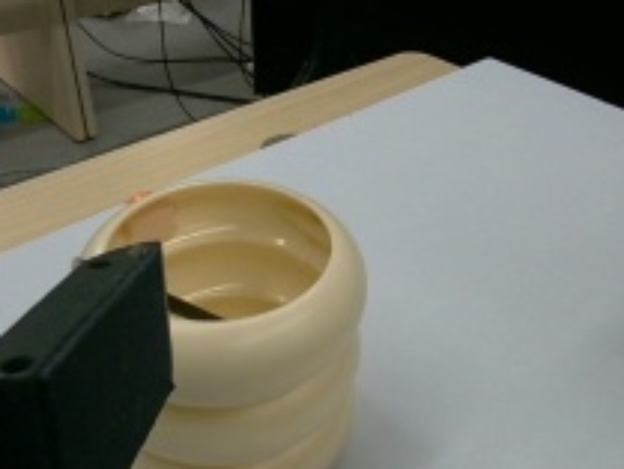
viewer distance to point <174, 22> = 249.9 cm
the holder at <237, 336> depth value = 19.7 cm
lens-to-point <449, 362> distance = 31.8 cm
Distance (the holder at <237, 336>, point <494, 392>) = 15.8 cm
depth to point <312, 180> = 44.8 cm
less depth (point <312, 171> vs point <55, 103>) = point <312, 171>
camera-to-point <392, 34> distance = 137.9 cm
